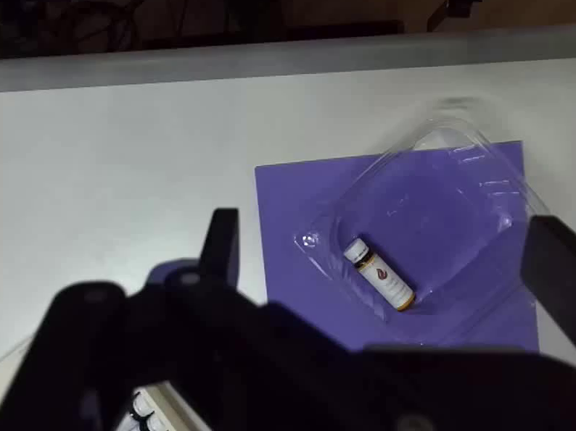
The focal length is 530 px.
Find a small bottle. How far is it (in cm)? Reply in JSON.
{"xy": [363, 258], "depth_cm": 50.8}
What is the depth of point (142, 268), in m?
0.537
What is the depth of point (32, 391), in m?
0.083
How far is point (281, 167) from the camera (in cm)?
52.6
